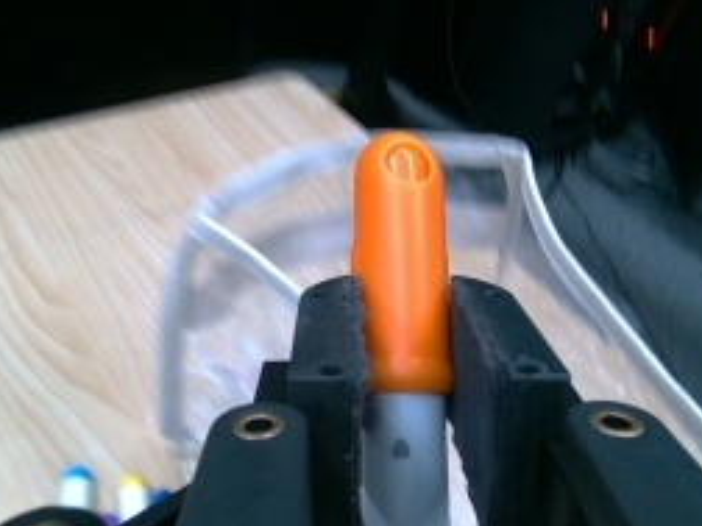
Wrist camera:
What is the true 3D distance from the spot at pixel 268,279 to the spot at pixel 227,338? 23.8 cm.
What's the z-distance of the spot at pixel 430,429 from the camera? 9.7 cm.
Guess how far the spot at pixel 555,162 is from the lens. 184.5 cm.
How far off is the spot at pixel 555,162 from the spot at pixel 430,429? 188.0 cm.
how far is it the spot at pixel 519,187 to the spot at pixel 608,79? 173.3 cm.
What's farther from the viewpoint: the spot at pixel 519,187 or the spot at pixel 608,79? The spot at pixel 608,79.
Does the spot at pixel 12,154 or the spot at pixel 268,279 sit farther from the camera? The spot at pixel 12,154.
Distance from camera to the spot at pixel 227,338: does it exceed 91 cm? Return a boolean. False
